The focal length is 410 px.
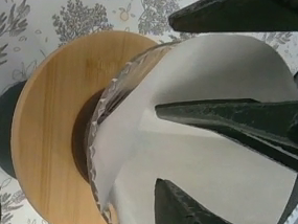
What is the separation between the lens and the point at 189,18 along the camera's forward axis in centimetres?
20.4

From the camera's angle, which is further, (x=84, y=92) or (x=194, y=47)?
(x=84, y=92)

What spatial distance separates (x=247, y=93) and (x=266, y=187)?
5.0 centimetres

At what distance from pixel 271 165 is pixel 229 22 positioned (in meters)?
0.071

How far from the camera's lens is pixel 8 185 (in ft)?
1.092

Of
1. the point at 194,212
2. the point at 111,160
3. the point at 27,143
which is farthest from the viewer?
the point at 27,143

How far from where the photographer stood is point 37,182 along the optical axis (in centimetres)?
20.3

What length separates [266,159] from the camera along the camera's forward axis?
20.6 centimetres

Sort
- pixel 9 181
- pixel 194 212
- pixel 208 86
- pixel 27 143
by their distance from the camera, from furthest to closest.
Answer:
pixel 9 181 > pixel 27 143 > pixel 208 86 > pixel 194 212

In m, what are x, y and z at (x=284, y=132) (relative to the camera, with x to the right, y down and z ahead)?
(0.047, 0.007, 0.153)

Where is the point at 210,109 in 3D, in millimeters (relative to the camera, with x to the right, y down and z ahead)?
(25, -1, 178)

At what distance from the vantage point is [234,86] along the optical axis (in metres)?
0.183

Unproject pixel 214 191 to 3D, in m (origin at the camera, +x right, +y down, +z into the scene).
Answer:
(0.030, 0.036, 0.193)

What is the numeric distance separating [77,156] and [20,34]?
16.8cm

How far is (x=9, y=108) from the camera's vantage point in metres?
0.325

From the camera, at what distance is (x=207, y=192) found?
192mm

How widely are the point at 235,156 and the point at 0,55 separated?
219mm

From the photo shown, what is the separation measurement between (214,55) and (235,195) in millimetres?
68

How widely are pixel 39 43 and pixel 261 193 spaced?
8.98 inches

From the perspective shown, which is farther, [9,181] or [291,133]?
[9,181]

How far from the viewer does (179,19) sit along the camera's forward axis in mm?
207

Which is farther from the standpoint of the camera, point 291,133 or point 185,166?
point 185,166

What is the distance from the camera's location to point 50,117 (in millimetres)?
206
